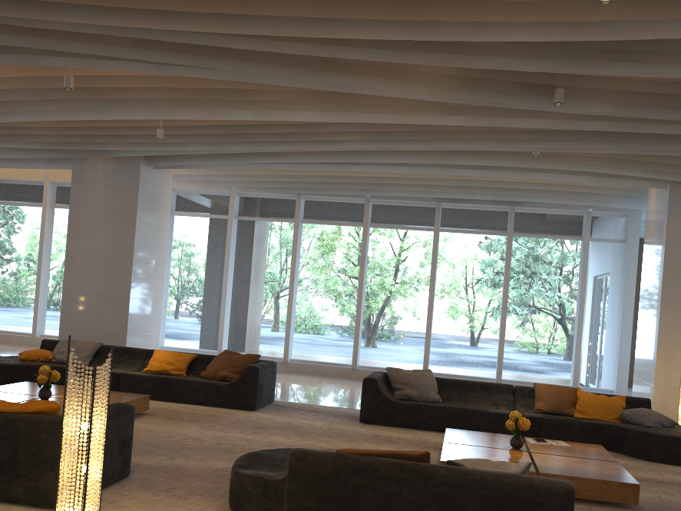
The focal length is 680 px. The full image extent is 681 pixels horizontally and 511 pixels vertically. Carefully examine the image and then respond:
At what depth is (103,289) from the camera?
37.8 feet

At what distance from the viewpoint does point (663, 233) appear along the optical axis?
10083 millimetres

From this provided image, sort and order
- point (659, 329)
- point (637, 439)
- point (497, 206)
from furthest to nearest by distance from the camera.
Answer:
point (497, 206) → point (659, 329) → point (637, 439)

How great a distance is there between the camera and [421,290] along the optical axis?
13202 millimetres

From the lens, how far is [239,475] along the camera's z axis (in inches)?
175

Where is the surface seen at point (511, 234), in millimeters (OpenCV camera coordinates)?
(3206, -384, 12754)

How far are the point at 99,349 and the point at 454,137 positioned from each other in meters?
5.74

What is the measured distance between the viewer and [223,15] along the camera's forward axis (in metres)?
5.41

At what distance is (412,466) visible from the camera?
3.92 metres

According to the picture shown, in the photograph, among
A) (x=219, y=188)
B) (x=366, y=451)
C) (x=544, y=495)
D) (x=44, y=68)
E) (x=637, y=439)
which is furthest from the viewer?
(x=219, y=188)

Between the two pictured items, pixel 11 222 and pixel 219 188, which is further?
pixel 11 222

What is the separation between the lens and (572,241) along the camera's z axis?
12760mm

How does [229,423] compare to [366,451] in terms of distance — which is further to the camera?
[229,423]

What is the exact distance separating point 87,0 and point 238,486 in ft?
12.3

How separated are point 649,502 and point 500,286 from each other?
24.5 feet

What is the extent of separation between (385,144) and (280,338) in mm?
5985

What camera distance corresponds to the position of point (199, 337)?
13960mm

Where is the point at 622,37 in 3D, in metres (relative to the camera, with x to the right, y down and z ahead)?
(1.99, -1.53, 4.88)

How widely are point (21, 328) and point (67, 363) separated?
1220 centimetres

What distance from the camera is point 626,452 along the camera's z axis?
7494 millimetres

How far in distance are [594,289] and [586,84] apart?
7023 millimetres

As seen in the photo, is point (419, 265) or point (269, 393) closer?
point (269, 393)

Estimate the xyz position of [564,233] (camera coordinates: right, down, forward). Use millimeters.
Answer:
(4216, -401, 12794)
